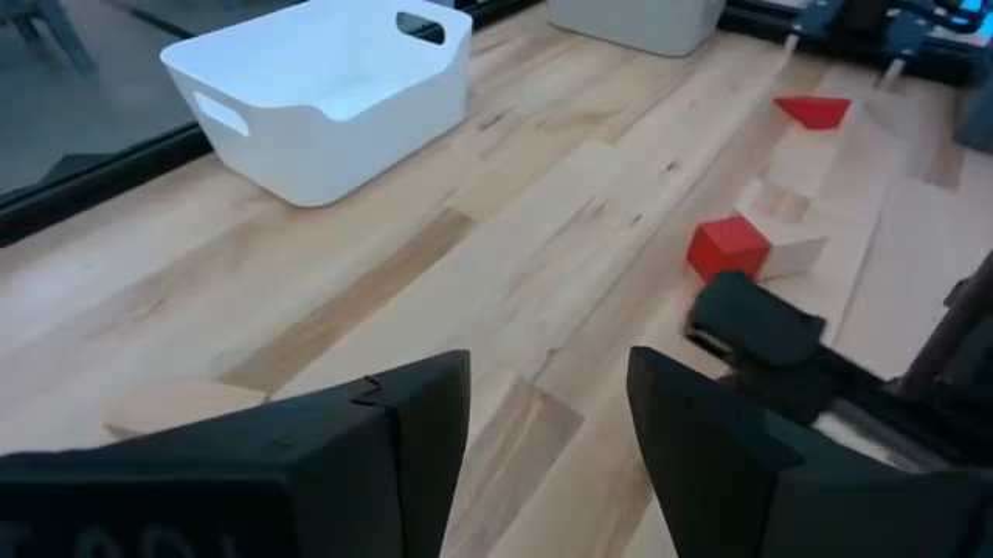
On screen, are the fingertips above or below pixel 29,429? Above.
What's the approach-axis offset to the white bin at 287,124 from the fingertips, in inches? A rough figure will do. Approximately 9 inches.
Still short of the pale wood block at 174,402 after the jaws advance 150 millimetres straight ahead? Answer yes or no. No.
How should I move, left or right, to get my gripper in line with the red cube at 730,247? Right.
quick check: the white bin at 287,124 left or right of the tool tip Left.
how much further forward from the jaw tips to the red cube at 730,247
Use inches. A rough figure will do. Approximately 7 inches.
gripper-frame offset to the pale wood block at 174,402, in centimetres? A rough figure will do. Left 15 centimetres / down 7 centimetres / forward 9 centimetres.
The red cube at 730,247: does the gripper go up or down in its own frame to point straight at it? Down.
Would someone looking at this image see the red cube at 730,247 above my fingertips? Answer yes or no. Yes.
